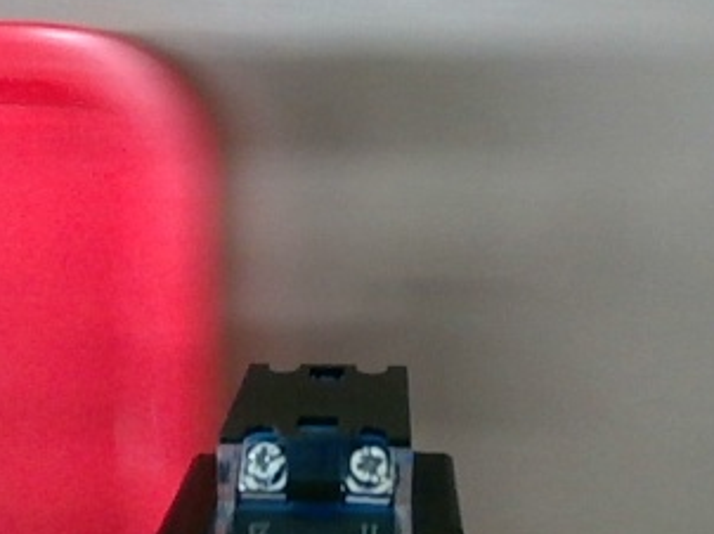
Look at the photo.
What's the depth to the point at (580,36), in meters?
0.244 meters
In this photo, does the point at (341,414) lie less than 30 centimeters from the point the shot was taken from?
yes
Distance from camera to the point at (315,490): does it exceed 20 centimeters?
no
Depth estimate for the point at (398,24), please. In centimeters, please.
24.4 centimeters
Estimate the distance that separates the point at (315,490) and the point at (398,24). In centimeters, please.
14.8 centimeters
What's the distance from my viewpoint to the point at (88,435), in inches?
11.0 inches
